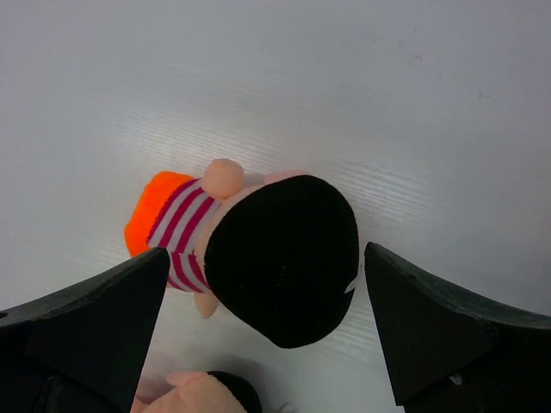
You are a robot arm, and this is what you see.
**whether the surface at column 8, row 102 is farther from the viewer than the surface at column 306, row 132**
yes

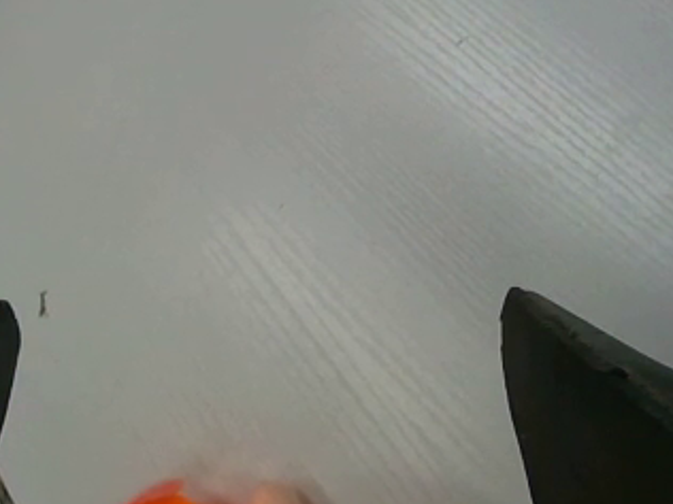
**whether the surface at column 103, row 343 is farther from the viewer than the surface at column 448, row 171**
yes

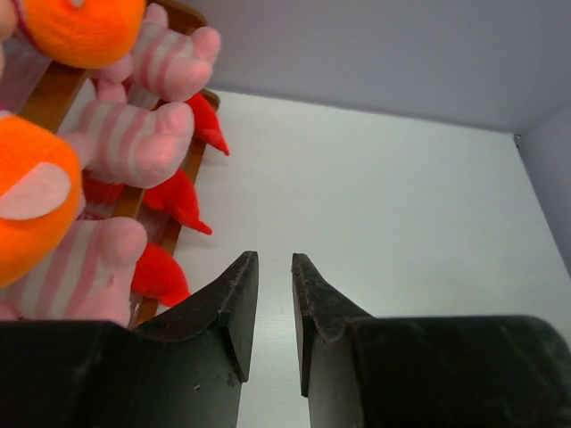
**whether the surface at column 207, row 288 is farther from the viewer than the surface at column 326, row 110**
no

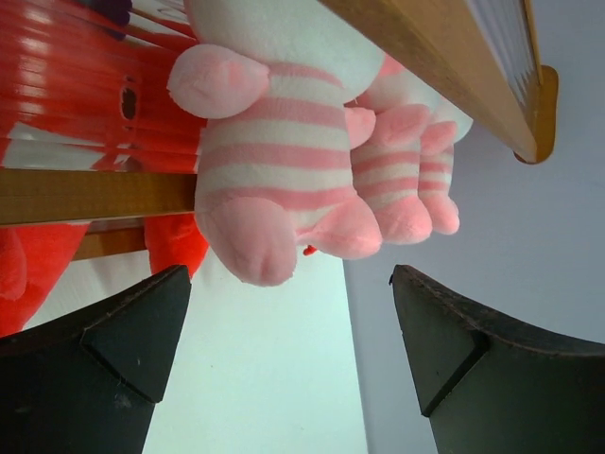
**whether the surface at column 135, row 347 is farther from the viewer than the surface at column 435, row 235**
no

